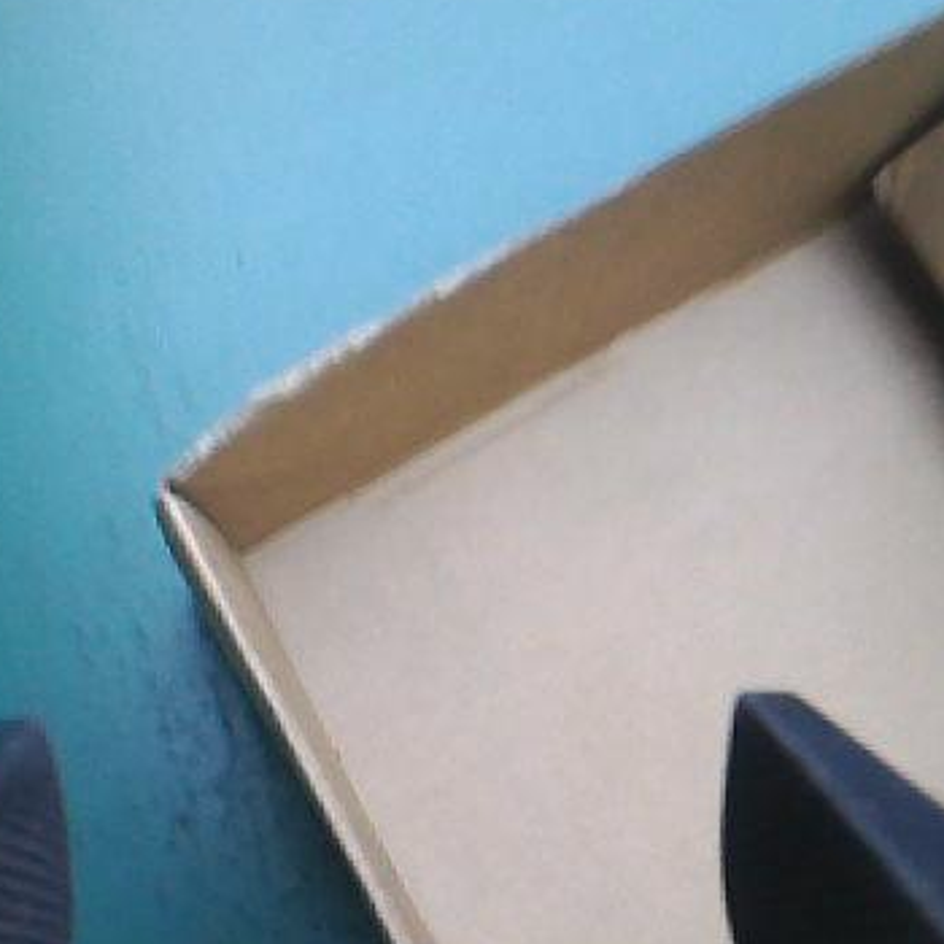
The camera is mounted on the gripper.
the box at (681, 459) lateral side relative to the gripper = right
the box at (681, 459) forward separation from fingertips along the tool axis (mm) = 281
